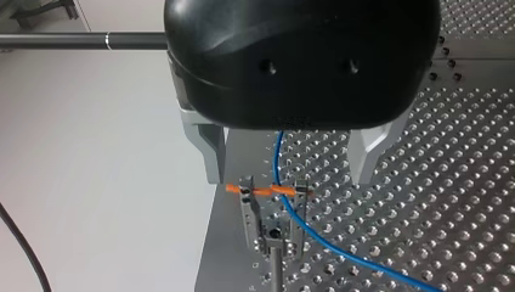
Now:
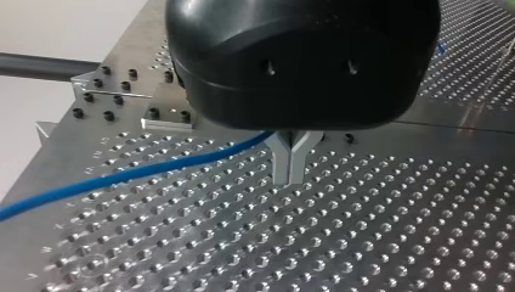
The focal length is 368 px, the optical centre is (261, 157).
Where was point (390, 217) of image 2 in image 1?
[494, 134]
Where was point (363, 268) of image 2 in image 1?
[475, 168]
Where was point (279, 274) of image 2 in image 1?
[415, 173]
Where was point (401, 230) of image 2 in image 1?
[503, 143]
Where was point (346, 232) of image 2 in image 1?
[461, 146]
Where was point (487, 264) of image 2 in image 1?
out of view
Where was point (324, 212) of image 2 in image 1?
[442, 133]
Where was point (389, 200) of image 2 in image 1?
[493, 122]
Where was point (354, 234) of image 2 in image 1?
[466, 147]
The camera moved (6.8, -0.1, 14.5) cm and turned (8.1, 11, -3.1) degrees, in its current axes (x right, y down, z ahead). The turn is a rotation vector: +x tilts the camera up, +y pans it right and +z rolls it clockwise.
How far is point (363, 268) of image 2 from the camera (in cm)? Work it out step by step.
Same point in image 1: (475, 168)
Lens distortion: small
Corrected for the turn = (475, 168) rotated by (-8.1, -11, 3.1) degrees = (389, 227)
Disparity in y = 227 - 268 = -41 px
Pixels from centre = 227 - 157 = 70 px
Depth = (focal length * move down - pixels from centre * move ahead) / disparity = (368 * (-0.1) - 70 * 14.5) / (-41) = (-36.8 - 1015) / (-41) = -1051.8 / (-41) = 25.7 cm
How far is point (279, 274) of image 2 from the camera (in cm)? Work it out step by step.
Same point in image 1: (415, 173)
Lens distortion: small
Corrected for the turn = (415, 173) rotated by (-8.1, -11, 3.1) degrees = (337, 230)
Disparity in x = 337 - 279 = 58 px
Pixels from centre = 337 - 261 = 76 px
Depth = (focal length * move right - pixels from centre * move ahead) / disparity = (368 * 6.8 - 76 * 14.5) / 58 = (2502.4 - 1102) / 58 = 1400.4 / 58 = 24.1 cm
